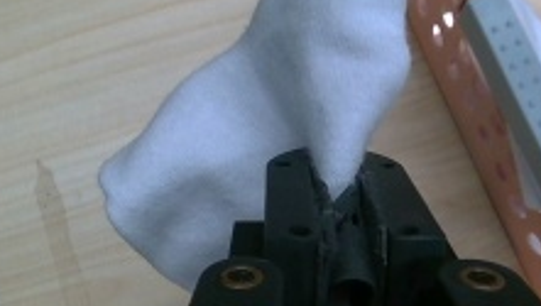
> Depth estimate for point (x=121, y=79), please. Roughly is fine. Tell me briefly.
The depth of point (x=121, y=79) is 9 inches.
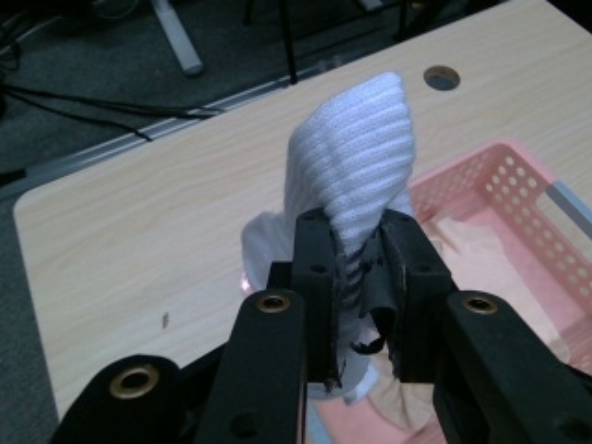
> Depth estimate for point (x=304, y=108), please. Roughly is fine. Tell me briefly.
The depth of point (x=304, y=108) is 20 inches.
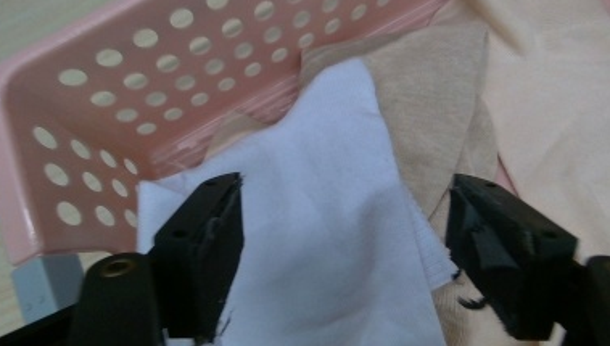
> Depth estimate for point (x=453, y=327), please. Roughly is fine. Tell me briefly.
The depth of point (x=453, y=327) is 6 inches.
